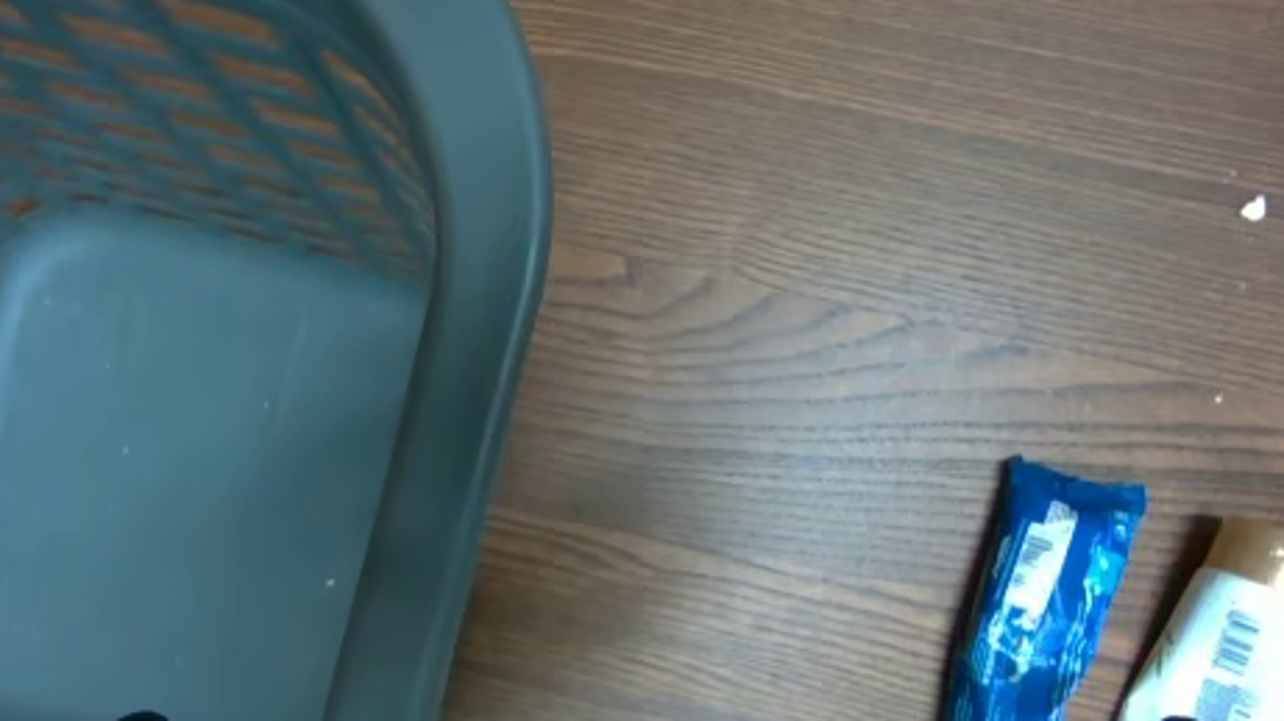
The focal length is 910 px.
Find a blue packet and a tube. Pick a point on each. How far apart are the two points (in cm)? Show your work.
Blue packet: pixel (1068, 533), depth ≈ 38.4 cm
Tube: pixel (1229, 666), depth ≈ 37.1 cm
Offset in the image plane ≈ 8.2 cm
Depth offset = 38.4 - 37.1 = 1.3 cm
Total distance = √(offset in the image plane² + depth offset²) = √(8.2² + 1.3²) = 8.3 cm
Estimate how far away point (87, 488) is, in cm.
38.3
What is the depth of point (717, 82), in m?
0.416
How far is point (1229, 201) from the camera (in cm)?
41.4
